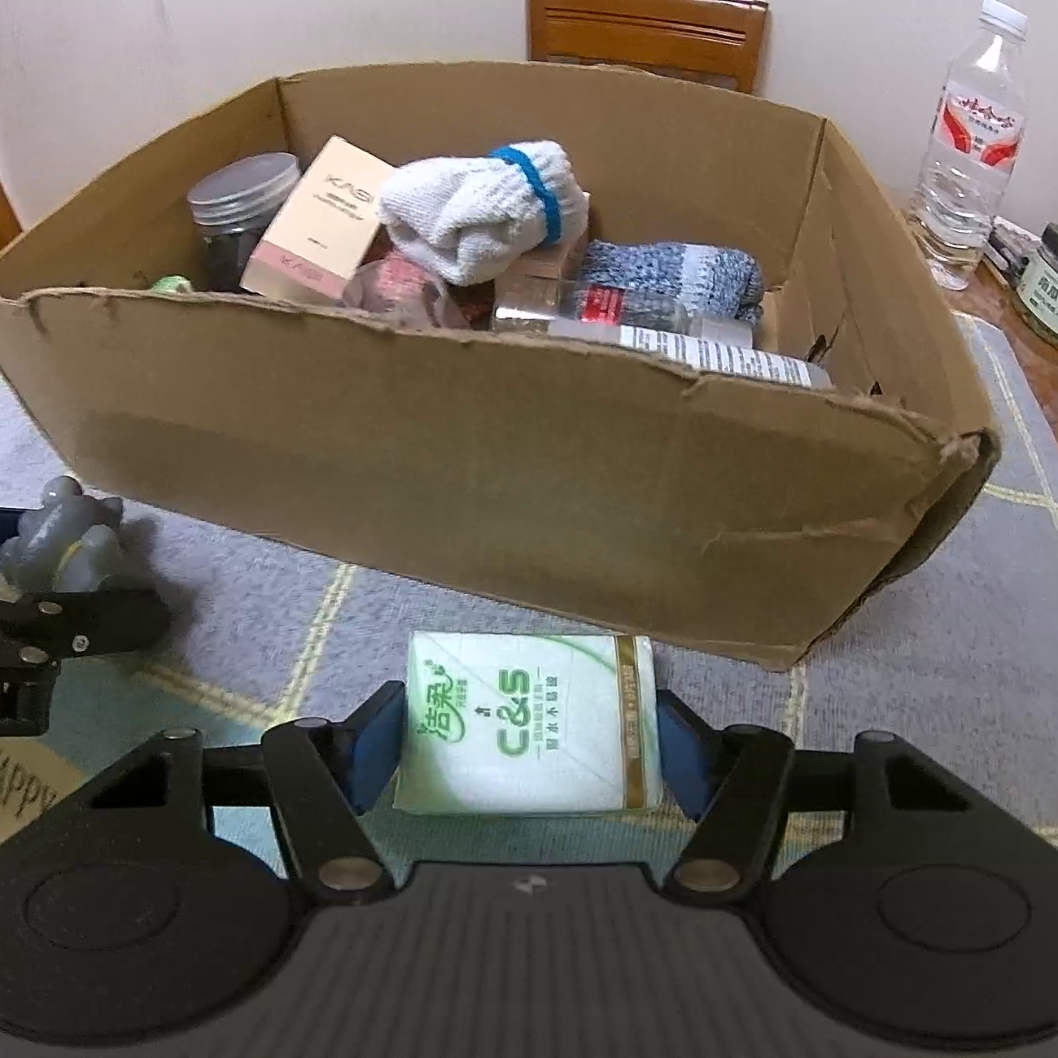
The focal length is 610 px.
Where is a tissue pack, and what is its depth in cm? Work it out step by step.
Pixel: (531, 725)
Edge pixels: (527, 635), (527, 815)
Span in pixels = 815 − 635 = 180 px
Physical span ≈ 4.1 cm
Depth = focal length × physical span / span in pixels = 610 × 4.1 / 180 = 13.9 cm
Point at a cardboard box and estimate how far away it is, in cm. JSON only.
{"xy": [470, 473], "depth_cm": 13.3}
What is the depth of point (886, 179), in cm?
77.9
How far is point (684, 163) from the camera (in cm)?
24.0
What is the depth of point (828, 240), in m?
0.194
